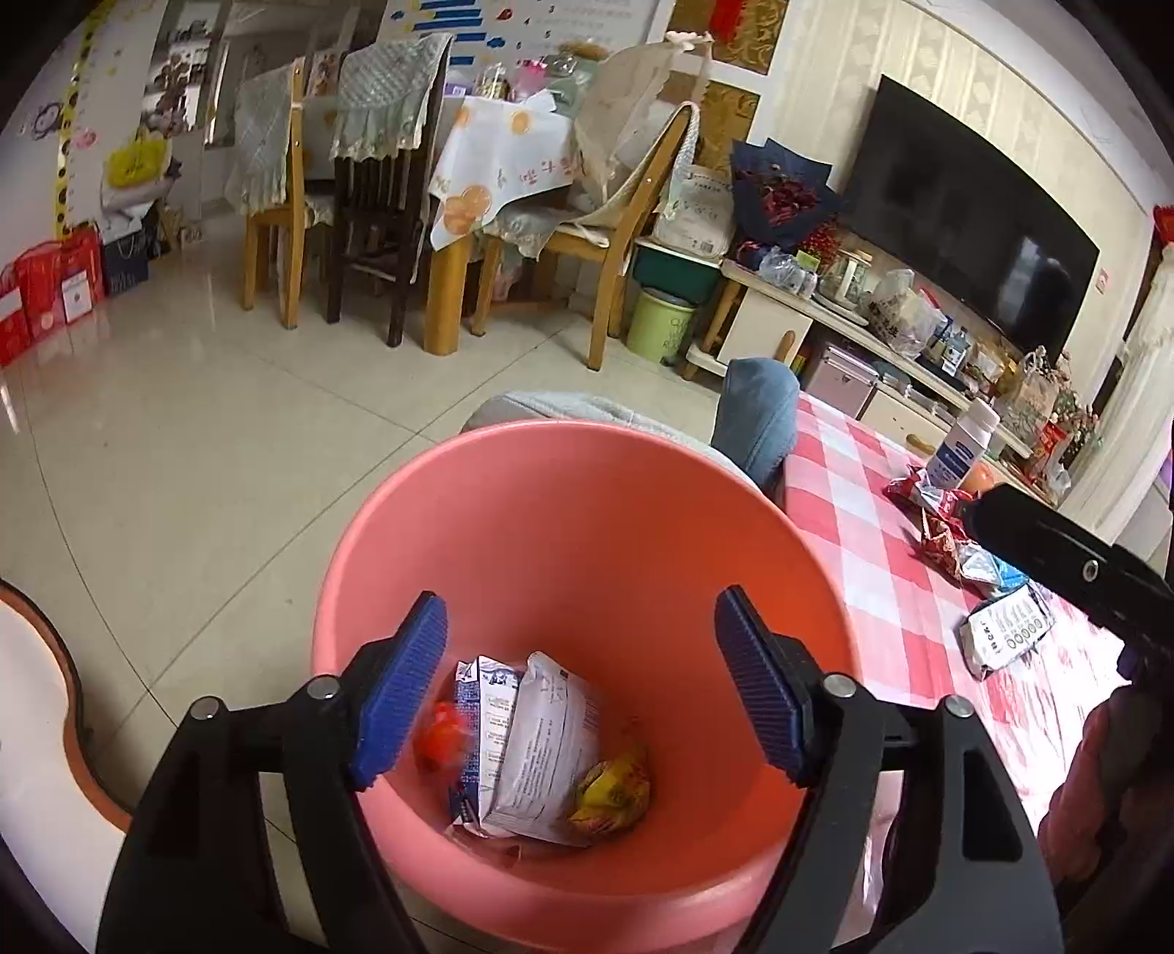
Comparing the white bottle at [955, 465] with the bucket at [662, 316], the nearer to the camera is the white bottle.
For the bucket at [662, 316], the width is 20 cm.
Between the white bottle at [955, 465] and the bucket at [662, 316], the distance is 126 cm.
